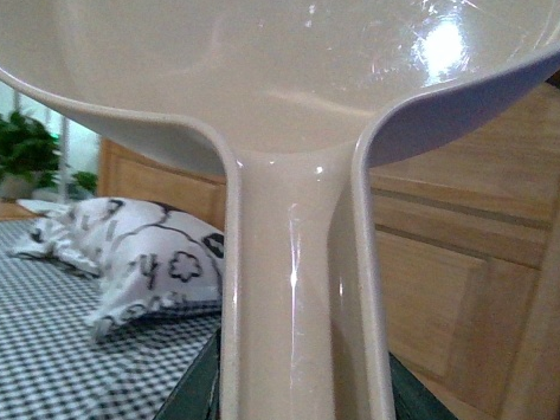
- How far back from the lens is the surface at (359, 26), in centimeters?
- Depth: 17.9cm.
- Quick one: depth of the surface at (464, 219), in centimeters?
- 70.5cm or so.
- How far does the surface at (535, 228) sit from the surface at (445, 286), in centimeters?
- approx 14.8cm
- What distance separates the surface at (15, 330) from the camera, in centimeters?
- I'd say 74.3cm.
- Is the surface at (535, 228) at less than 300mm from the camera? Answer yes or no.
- No
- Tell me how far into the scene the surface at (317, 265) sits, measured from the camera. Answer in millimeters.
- Close to 99mm.
